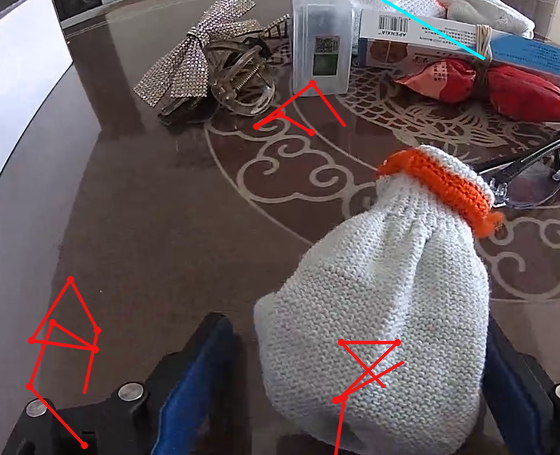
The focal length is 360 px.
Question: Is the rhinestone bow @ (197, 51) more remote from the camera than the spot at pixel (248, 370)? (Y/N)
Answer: Y

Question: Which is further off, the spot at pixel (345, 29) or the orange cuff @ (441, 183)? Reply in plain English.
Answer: The spot at pixel (345, 29) is the farther one.

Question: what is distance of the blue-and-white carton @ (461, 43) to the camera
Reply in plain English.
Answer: Around 16cm.

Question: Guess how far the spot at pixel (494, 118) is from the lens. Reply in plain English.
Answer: Around 17cm.

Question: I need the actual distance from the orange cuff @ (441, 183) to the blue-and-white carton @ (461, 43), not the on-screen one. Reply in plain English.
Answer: The distance is about 12cm.

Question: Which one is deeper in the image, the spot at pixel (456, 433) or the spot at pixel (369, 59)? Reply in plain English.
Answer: The spot at pixel (369, 59) is more distant.

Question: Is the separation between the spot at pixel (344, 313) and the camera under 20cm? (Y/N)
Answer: Y

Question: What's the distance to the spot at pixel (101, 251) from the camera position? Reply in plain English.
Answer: Roughly 15cm from the viewpoint.

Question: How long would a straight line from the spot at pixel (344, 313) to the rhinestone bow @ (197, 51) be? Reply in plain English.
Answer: ~16cm

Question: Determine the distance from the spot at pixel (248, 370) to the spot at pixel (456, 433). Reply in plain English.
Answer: That's roughly 7cm.

